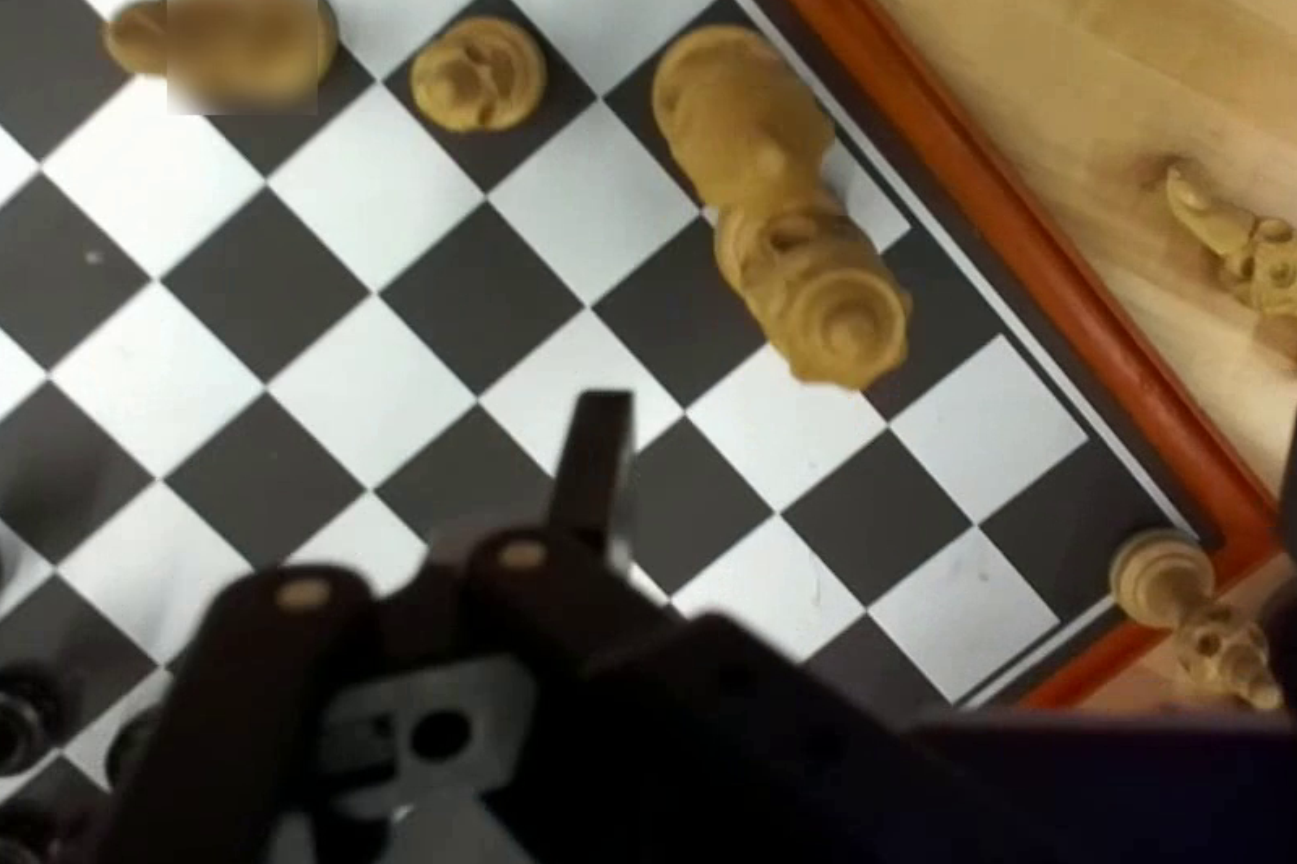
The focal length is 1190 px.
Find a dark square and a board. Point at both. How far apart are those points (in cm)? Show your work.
Dark square: pixel (265, 284), depth ~ 31.0 cm
Board: pixel (221, 341), depth ~ 31.3 cm
Gap across the image ~ 1.9 cm
Depth gap = 31.3 - 31.0 = 0.3 cm
Straight-line distance = sqrt(gap across the image**2 + depth gap**2) = sqrt(1.9**2 + 0.3**2) = 1.9 cm
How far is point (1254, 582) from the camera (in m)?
0.360
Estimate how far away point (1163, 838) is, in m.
0.083
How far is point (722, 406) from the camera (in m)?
0.322
